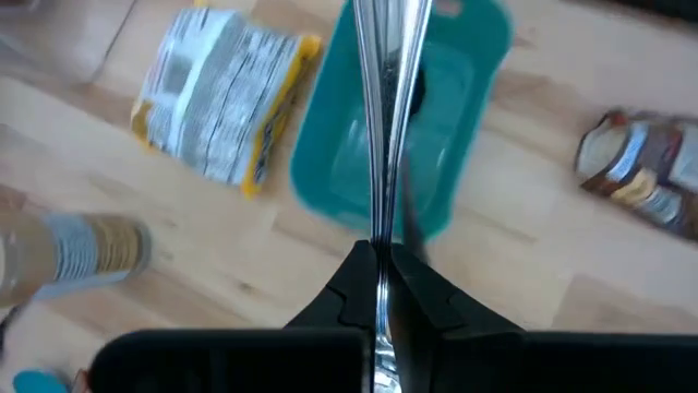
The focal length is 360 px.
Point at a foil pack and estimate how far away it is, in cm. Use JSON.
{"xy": [645, 174], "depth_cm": 21.7}
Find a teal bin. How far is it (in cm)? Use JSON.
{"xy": [360, 153], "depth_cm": 26.9}
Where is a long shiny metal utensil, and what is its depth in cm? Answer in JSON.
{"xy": [384, 98], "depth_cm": 9.7}
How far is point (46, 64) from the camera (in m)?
0.331
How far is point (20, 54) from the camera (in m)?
0.336
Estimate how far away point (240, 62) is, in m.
0.251
